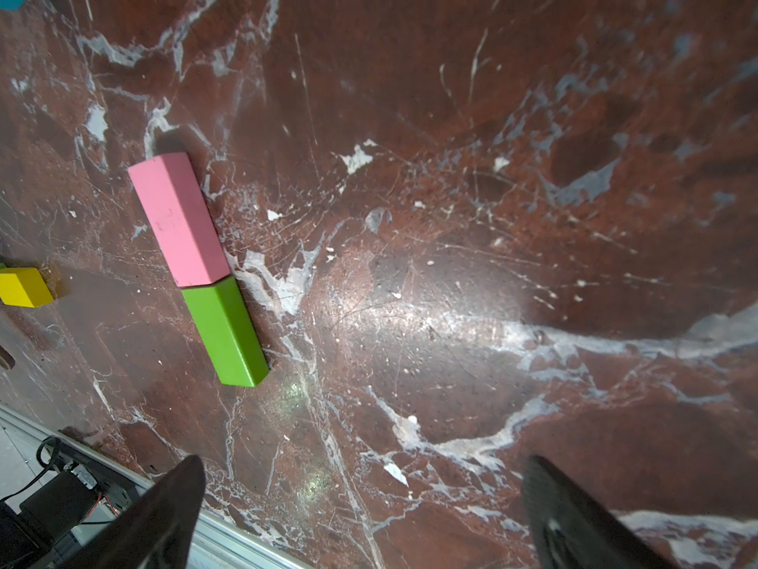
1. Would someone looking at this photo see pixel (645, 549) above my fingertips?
no
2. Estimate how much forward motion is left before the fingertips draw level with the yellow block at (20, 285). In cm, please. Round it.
about 17 centimetres
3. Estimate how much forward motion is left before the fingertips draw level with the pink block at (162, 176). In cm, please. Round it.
about 9 centimetres
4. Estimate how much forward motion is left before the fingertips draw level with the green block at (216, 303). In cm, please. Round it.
about 8 centimetres
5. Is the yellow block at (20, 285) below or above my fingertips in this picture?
above
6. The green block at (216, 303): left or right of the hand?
left
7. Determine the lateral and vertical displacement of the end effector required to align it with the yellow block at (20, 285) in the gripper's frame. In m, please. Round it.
left 0.29 metres, down 0.03 metres
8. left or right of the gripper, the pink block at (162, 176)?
left
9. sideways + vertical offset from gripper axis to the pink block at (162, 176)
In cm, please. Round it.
left 10 centimetres, up 6 centimetres
